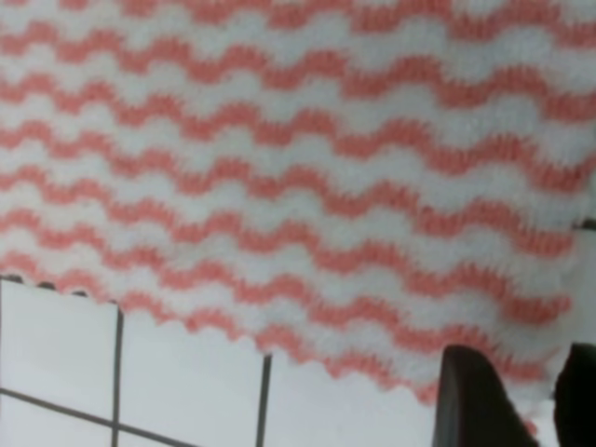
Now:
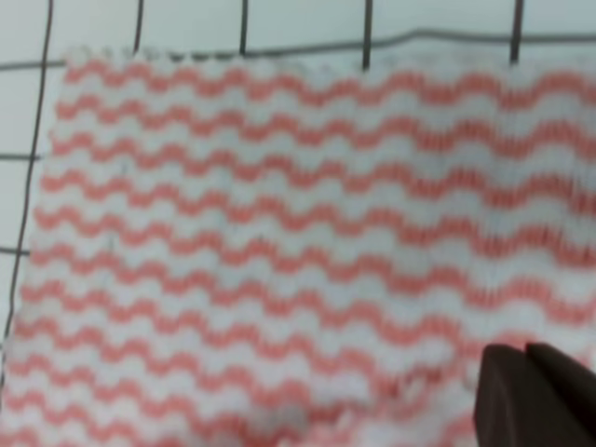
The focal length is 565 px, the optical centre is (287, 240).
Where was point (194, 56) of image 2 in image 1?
out of view
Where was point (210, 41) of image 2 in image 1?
out of view
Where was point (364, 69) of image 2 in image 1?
out of view
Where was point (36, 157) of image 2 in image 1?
out of view
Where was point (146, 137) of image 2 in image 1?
out of view
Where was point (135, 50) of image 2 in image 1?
out of view
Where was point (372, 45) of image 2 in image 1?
out of view
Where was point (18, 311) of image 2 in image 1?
out of view
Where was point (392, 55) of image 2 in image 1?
out of view
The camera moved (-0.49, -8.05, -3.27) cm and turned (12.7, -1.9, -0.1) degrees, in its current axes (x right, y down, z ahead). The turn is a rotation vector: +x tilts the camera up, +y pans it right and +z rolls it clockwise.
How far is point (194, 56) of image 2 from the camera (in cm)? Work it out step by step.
Same point in image 1: out of view, so can't triangulate
Depth by eye ≈ 22.5 cm
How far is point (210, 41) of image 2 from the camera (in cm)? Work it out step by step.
Same point in image 1: out of view, so can't triangulate
Depth by eye ≈ 22.3 cm
